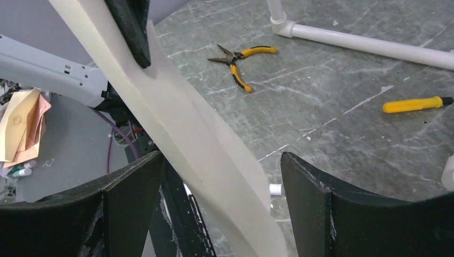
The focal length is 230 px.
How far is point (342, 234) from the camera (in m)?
0.067
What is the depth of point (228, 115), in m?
0.508
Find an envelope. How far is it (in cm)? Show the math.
Position in the image: (19, 112)
Endpoints: (4, 161), (24, 91)
Size in the image = sqrt((24 - 4)**2 + (161 - 91)**2) = 73 px
Physical size ~ 21.2 cm
Depth = focal length * physical size / size in the image = 230 * 21.2 / 73 = 66.8 cm
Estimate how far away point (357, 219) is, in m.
0.059
